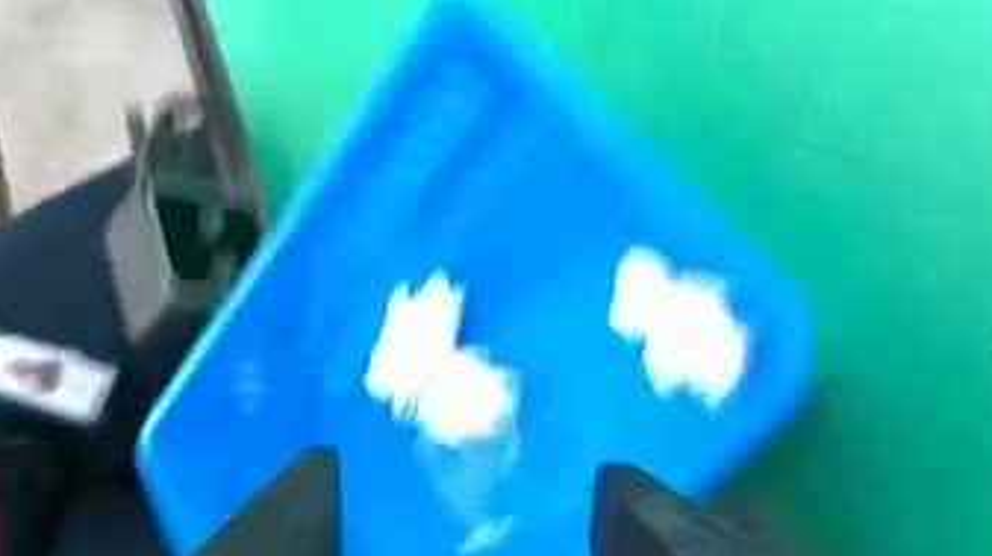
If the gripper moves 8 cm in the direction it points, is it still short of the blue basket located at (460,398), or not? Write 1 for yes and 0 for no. 1
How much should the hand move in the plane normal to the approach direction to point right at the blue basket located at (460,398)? right: 1.1 cm, then down: 4.6 cm
